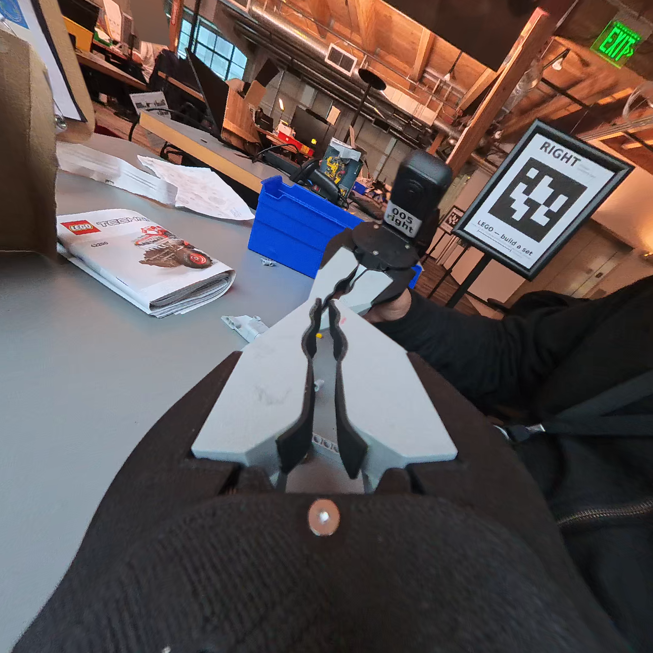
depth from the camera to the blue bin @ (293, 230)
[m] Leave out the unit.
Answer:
0.42
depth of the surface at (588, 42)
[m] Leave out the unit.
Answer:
2.71
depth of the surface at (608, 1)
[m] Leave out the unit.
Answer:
2.48
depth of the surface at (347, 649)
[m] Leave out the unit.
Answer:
0.04
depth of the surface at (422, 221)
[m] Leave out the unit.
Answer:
0.26
